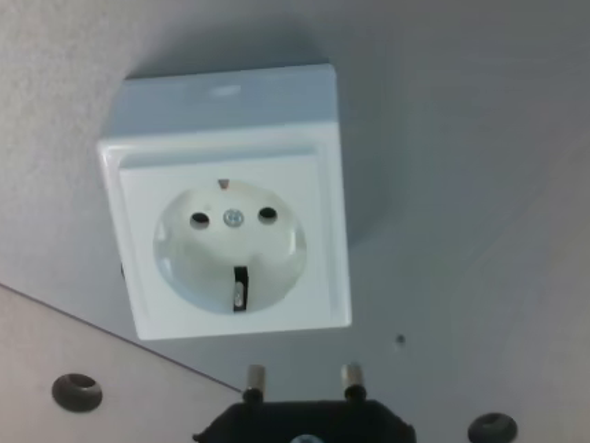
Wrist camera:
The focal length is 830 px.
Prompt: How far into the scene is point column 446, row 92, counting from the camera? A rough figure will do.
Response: 25 cm

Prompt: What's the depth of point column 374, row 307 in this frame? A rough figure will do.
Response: 28 cm

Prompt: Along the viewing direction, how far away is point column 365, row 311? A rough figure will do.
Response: 28 cm

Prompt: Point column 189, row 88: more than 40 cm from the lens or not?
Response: no

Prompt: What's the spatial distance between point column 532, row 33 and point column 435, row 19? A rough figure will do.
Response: 3 cm

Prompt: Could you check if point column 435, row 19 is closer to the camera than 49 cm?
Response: yes

